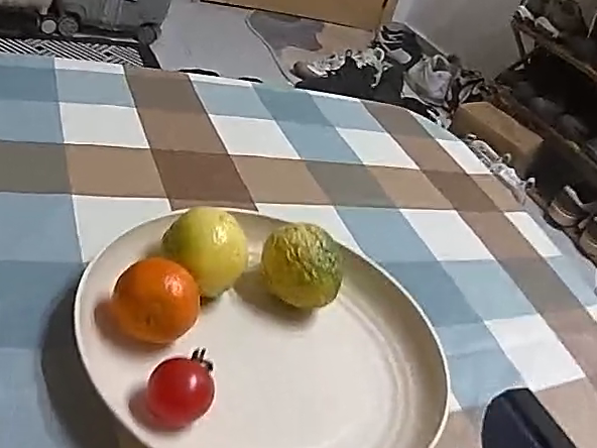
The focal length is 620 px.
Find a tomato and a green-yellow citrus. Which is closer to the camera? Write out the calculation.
Tomato: at (181, 392), depth ≈ 26.2 cm
Green-yellow citrus: at (302, 265), depth ≈ 33.9 cm
Depths: 26.2 < 33.9
Answer: tomato
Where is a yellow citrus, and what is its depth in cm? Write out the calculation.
Location: (206, 250)
Edge pixels: (179, 216), (238, 279)
Span in pixels = √((238 - 179)² + (279 - 216)²) = 86 px
Physical span ≈ 4.6 cm
Depth = focal length · physical span / span in pixels = 620 · 4.6 / 86 = 33.2 cm
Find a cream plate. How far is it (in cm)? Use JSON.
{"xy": [342, 435], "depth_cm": 29.5}
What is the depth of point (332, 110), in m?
0.63
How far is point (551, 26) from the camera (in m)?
1.67
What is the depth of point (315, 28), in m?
2.61
